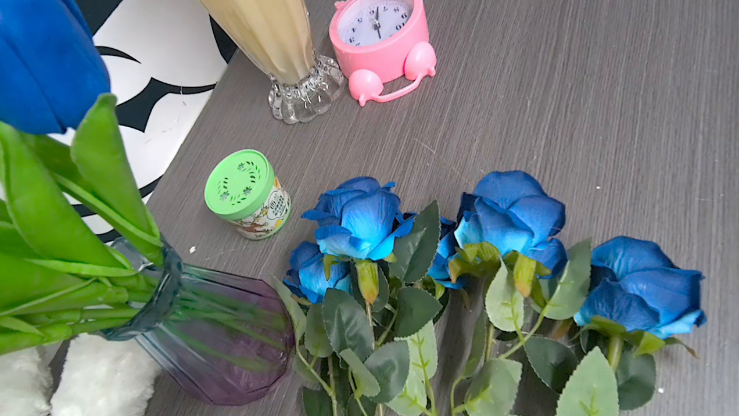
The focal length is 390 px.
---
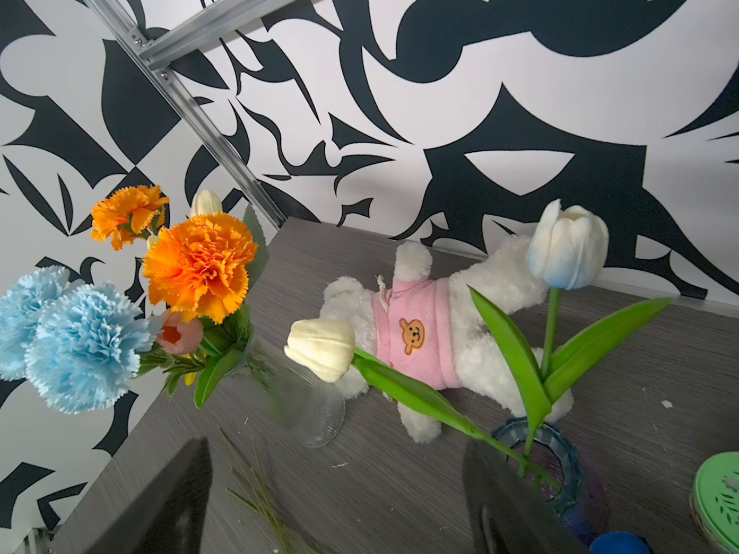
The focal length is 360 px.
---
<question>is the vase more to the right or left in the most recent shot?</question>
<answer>right</answer>
